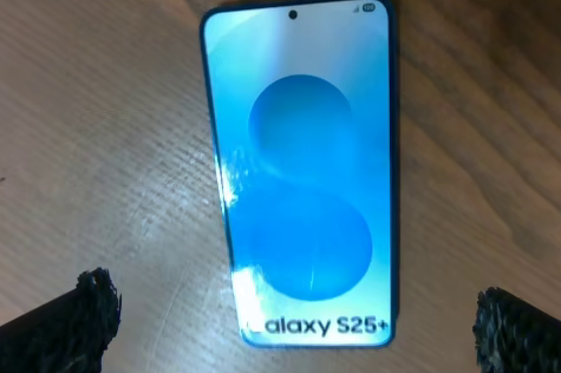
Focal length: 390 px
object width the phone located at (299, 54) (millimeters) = 76
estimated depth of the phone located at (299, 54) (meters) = 0.151
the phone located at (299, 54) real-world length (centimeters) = 15.6
